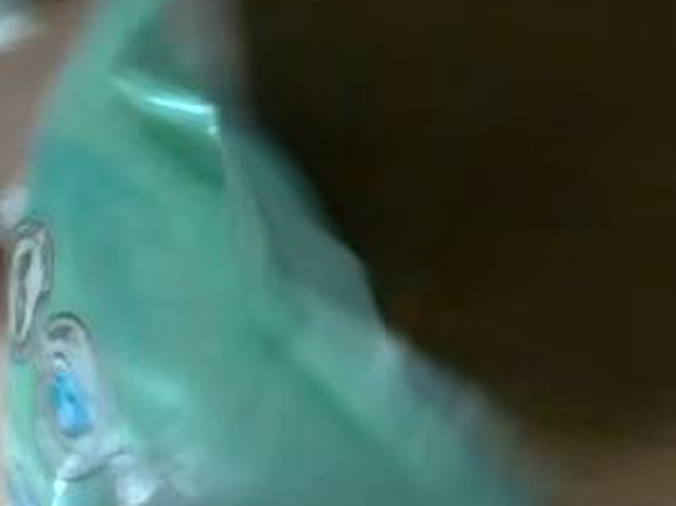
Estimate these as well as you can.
Please verify whether the lens is less than 200 millimetres from the point at (433, 217).
(A) No
(B) Yes
B
Can you measure the point at (132, 471) to the point at (155, 276)?
(A) 20 millimetres
(B) 10 millimetres
A
Compute the depth of the point at (155, 276) in camera coordinates.
(A) 53 millimetres
(B) 141 millimetres
(C) 86 millimetres
(D) 229 millimetres
C
Roughly how far is the point at (520, 165) from the point at (543, 152) in the actual scene?
3 millimetres
Work out how far the point at (433, 217) is from the point at (589, 86).
(A) 185 millimetres
(B) 24 millimetres
(C) 94 millimetres
(D) 48 millimetres
B
